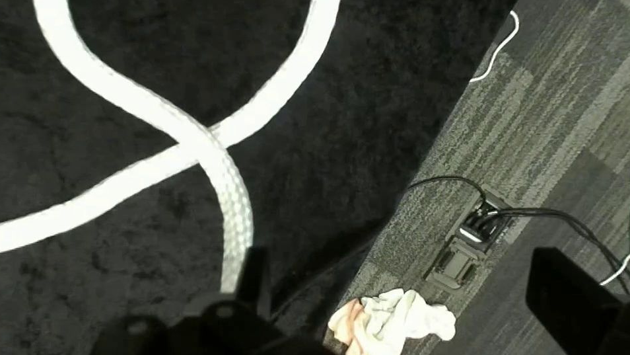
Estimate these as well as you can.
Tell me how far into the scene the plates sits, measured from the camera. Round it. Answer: No plates in view, so I can't say.
Can the camera see the floor outlet right now? Answer: Yes
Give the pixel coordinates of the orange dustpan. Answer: No orange dustpan in view, so I can't say.
Give a pixel on the carpet, and its distance along the optical axis in feet. Answer: [551, 135], 5 ft
At which pixel can you see the white fabric, and how far away, in feet? Answer: [394, 325], 5 ft
